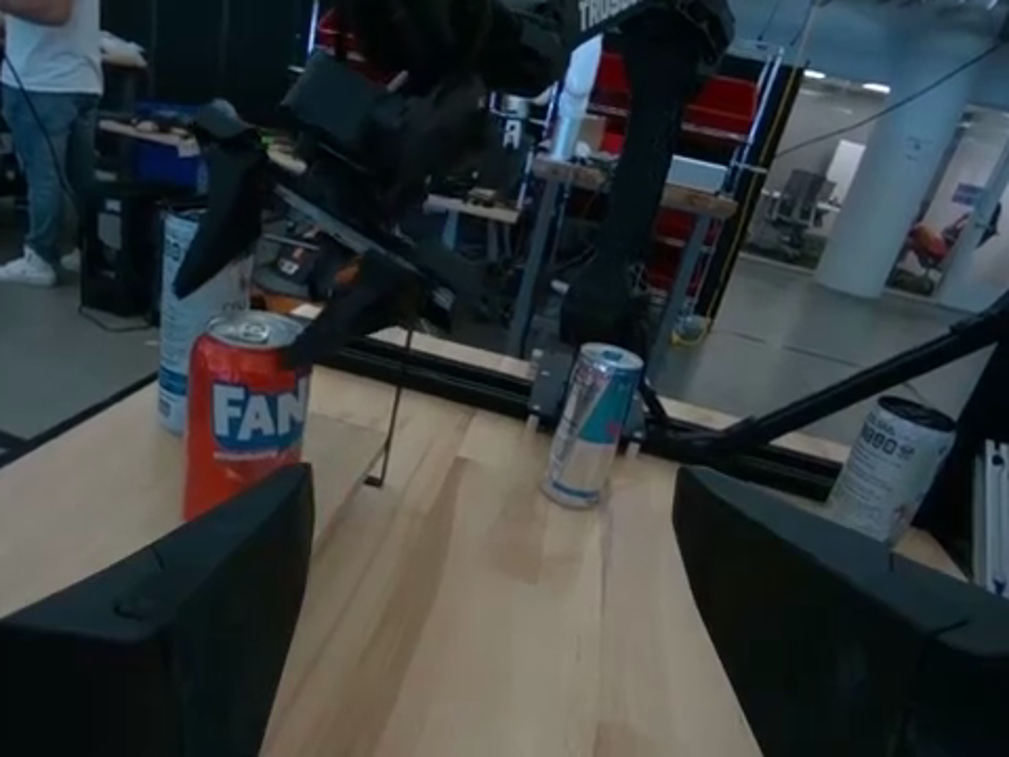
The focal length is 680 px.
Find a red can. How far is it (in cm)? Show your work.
Pixel: (246, 396)
Edges: (188, 412), (304, 420)
Apparent size = sqrt((304 - 188)^2 + (420 - 412)^2) = 116 px
Actual size: about 6.0 cm
Depth = focal length * actual size / apparent size = 680 * 6.0 / 116 = 35.2 cm
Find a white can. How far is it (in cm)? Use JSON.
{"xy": [904, 440], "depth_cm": 49.4}
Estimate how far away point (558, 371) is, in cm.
78.5
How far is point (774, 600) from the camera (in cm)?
8.2
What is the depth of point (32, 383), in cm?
228.8
